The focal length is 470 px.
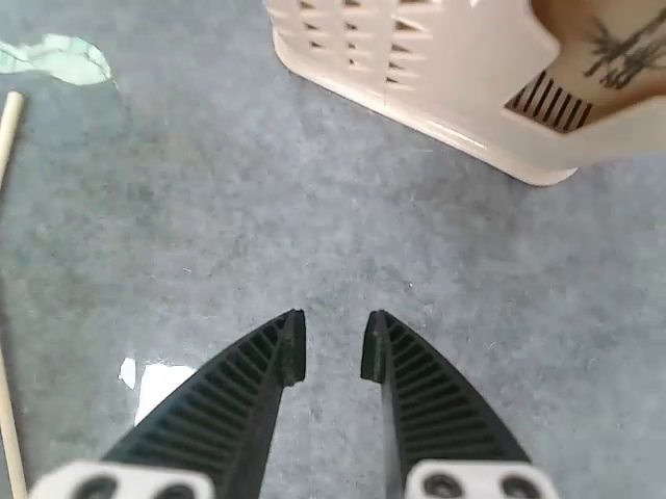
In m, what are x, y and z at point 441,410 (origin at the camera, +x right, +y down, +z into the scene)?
(0.020, 0.032, 0.093)

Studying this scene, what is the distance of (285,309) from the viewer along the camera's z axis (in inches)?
8.24

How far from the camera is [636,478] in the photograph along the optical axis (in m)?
0.206

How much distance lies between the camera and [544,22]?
0.332 feet

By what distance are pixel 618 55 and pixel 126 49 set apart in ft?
0.641

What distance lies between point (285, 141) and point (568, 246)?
0.132m

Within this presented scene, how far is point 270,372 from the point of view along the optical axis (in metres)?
0.106

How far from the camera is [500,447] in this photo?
0.083m

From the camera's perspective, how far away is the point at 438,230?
0.206 meters

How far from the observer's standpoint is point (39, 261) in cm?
21.3

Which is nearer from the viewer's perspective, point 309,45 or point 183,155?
point 309,45

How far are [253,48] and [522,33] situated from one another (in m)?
0.139

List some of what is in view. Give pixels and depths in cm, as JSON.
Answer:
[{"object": "basket", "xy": [437, 73], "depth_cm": 14.3}]

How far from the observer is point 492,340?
206 millimetres

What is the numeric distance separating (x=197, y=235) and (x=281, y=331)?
0.103 meters

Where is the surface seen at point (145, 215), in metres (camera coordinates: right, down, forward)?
(-0.089, -0.015, 0.211)

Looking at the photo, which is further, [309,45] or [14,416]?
[14,416]
